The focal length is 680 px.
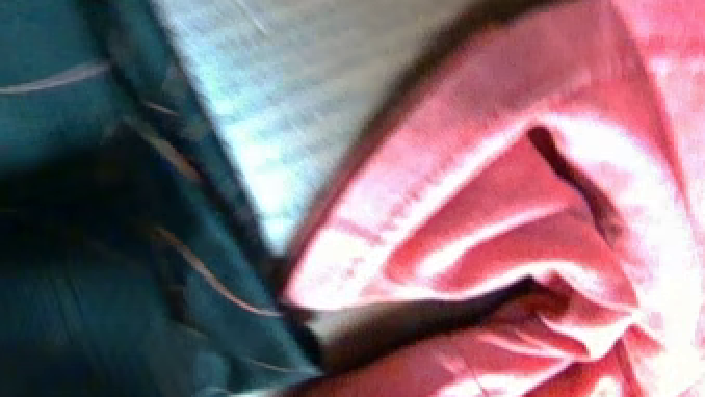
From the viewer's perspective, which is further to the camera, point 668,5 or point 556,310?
point 556,310

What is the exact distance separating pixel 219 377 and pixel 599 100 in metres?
0.124

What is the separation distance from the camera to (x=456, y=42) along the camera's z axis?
15.2 centimetres

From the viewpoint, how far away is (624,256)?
175 millimetres

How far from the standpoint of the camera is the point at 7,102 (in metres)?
0.124

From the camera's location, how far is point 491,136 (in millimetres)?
151

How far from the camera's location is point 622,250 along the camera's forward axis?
0.174 meters

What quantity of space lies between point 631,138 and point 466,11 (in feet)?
0.159

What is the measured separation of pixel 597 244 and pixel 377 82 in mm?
69

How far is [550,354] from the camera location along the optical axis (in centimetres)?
20.2

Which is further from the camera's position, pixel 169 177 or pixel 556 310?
pixel 556 310

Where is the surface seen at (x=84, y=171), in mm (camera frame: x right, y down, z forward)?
(-57, -6, 139)

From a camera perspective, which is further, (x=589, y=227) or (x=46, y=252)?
(x=589, y=227)

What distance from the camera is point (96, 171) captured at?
0.460 feet

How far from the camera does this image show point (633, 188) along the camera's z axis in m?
0.166

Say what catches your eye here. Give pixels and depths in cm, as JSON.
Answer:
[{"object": "coral-red garment", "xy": [595, 254], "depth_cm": 17.3}]

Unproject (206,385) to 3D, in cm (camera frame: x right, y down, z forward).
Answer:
(-4.3, 5.5, 19.2)
